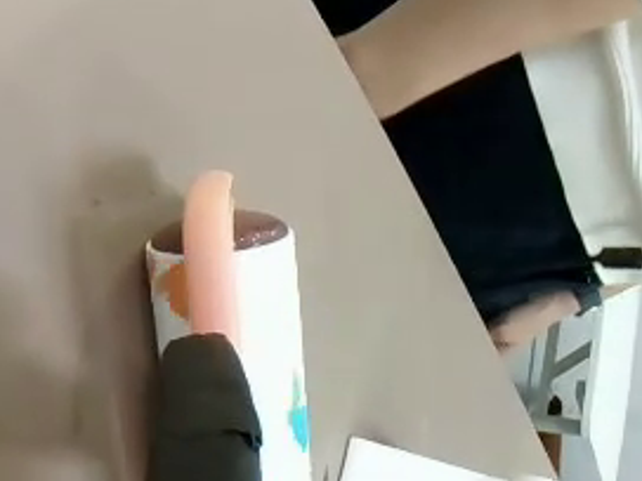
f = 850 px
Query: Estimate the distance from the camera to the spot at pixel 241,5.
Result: The spot at pixel 241,5 sits about 0.308m away.
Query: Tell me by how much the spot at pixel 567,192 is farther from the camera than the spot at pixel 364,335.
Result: Roughly 0.275m farther from the camera.
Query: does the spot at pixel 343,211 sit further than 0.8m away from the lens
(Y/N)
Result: N
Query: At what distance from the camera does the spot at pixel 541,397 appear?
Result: Roughly 1.571m from the viewpoint.
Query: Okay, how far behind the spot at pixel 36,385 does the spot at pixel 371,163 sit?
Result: It's 0.199m farther away.
